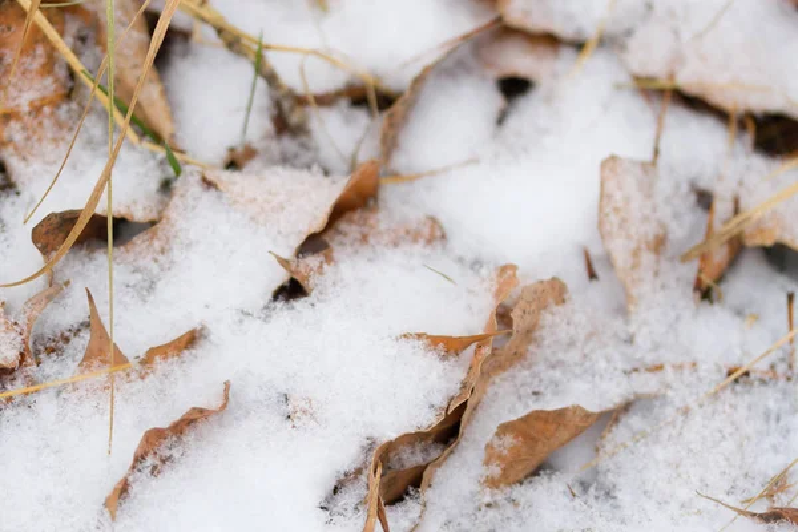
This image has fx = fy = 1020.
* **3D distance between the brown leaf fragment at (631, 222) and the curled brown leaf at (156, 444):** 6.0 in
* **the brown leaf fragment at (631, 222) width estimate:** 0.7 in
* **the curled brown leaf at (156, 444) vs the brown leaf fragment at (631, 222) nearer:** The curled brown leaf
